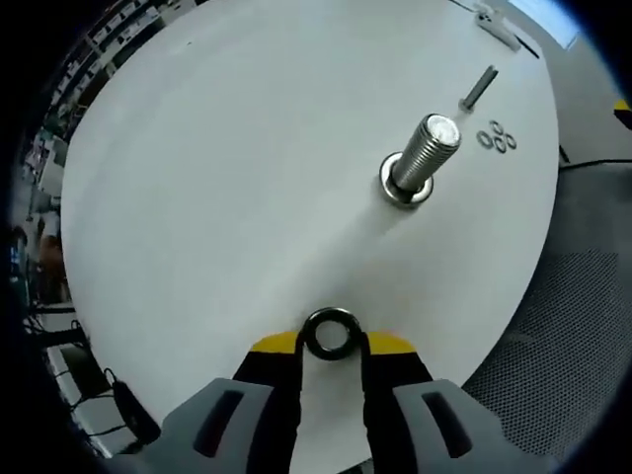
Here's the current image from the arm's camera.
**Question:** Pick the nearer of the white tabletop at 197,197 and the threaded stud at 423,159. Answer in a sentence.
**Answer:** Between the white tabletop at 197,197 and the threaded stud at 423,159, the lens is nearest to the threaded stud.

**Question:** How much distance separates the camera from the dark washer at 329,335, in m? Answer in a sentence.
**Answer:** From the lens, the dark washer at 329,335 is about 0.124 metres away.

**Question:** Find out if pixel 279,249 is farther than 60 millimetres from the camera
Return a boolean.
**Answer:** true

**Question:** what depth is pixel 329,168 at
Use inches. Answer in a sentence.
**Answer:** Seen from the camera, pixel 329,168 lies at a depth of 5.4 inches.

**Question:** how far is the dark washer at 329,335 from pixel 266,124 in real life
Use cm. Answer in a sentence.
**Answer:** The distance separating pixel 266,124 and the dark washer at 329,335 is roughly 16.1 centimetres.

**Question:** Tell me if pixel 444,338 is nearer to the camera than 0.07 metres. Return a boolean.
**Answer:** false

